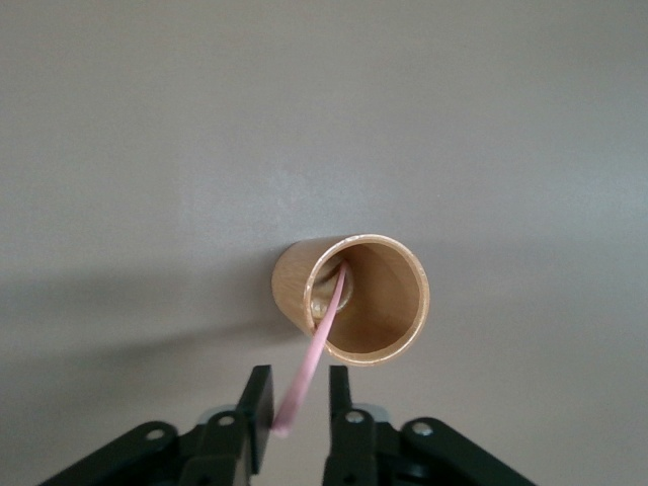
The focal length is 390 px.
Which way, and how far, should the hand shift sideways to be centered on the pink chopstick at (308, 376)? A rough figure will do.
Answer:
3mm to the right
